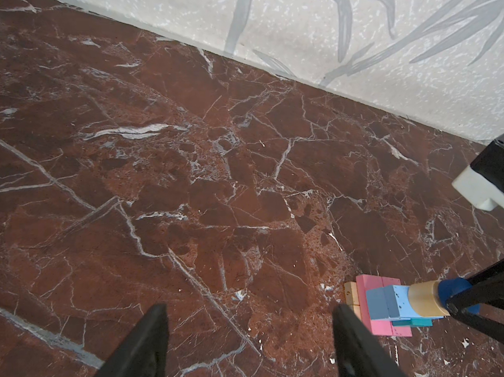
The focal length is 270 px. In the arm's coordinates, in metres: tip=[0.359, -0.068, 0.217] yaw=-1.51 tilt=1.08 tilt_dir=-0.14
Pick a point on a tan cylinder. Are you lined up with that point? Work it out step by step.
Tan cylinder: pixel (421, 294)
Going straight down, the gripper lands at: (174, 345)
Offset right in the image ≈ 0.226 m
Offset up in the image ≈ 0.038 m
Image right, in the arm's axes = (cos(yaw), sin(yaw)) = (cos(-1.51), sin(-1.51)) = (0.061, -0.998)
Image up, in the arm's axes = (-sin(yaw), cos(yaw)) = (0.998, 0.061)
Move = offset right × image right + offset up × image up = 0.226 × (0.061, -0.998) + 0.038 × (0.998, 0.061) = (0.052, -0.223) m
Goal = tip + move = (0.359, -0.068) + (0.052, -0.223) = (0.411, -0.291) m
Length of the move = √(0.052² + (-0.223)²) = 0.229 m
Lined up (within 0.02 m)? 0.229 ≥ 0.02, so no
